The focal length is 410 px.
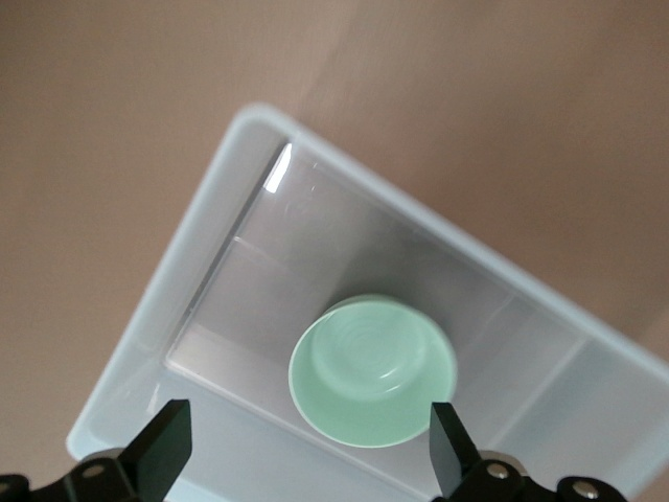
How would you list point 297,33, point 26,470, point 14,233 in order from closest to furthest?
point 297,33 → point 14,233 → point 26,470

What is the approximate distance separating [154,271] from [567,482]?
30.9 cm

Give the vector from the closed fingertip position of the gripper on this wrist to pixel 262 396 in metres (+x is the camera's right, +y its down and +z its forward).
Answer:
(-0.055, 0.062, 0.191)

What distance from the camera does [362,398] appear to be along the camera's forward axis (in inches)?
13.90

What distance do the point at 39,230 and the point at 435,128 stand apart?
12.44 inches

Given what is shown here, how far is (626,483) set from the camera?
26.1 centimetres

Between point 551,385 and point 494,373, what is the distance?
0.050 metres

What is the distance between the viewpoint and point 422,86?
11.27 inches

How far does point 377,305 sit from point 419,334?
0.043m

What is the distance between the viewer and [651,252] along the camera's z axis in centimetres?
31.6

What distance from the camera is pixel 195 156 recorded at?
30.1 cm

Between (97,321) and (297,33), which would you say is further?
(97,321)

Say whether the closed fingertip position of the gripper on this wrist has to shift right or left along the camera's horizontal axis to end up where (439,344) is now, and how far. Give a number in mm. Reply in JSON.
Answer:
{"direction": "right", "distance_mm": 86}

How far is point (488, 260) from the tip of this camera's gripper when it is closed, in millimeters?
124

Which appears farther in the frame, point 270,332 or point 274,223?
point 270,332

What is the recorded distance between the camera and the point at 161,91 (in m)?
0.289

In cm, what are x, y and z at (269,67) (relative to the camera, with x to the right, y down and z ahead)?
(-4.8, -13.2, 28.4)

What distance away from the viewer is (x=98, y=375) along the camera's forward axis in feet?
1.152

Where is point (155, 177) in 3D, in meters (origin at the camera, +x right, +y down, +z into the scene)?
(-0.138, -0.059, 0.305)

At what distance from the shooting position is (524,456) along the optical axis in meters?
0.338

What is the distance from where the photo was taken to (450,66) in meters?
0.282

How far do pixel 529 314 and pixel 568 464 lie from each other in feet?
0.373

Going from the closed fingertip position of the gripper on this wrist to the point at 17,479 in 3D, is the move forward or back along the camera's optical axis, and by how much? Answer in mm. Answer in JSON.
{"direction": "back", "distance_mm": 64}

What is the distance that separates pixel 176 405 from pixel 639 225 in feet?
1.129

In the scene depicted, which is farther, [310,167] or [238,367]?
[238,367]

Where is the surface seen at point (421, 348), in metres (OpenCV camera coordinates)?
(0.070, 0.077, 0.336)

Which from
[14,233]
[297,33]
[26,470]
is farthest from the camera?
[26,470]
